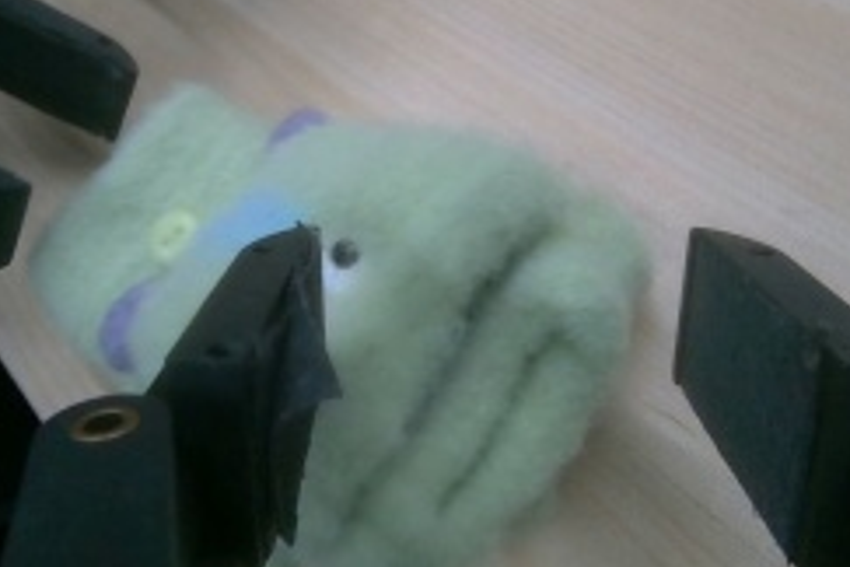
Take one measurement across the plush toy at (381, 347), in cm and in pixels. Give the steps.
Actual span ≈ 9.5 cm
Opposite edges: (263, 124), (488, 547)
Span in pixels = √((488 − 263)² + (547 − 124)²) = 479 px
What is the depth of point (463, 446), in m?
0.133
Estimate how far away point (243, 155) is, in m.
0.155
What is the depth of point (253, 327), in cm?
7.4
